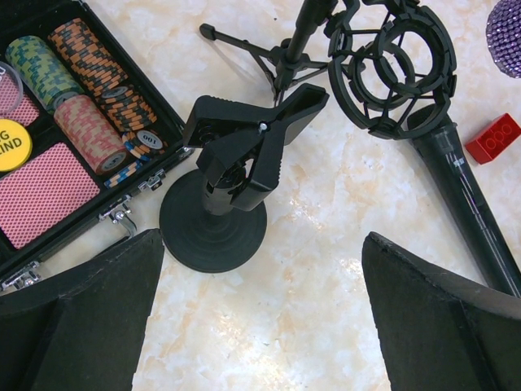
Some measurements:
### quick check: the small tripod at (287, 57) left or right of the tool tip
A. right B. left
A

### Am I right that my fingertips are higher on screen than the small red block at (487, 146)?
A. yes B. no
B

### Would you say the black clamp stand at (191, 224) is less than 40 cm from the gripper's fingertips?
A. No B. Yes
B

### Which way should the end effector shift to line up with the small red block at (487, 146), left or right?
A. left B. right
B

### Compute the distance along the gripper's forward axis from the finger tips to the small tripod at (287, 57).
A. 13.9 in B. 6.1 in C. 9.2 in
C

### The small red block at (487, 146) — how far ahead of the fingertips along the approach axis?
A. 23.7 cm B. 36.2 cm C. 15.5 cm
A

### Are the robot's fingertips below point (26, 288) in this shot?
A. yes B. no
B

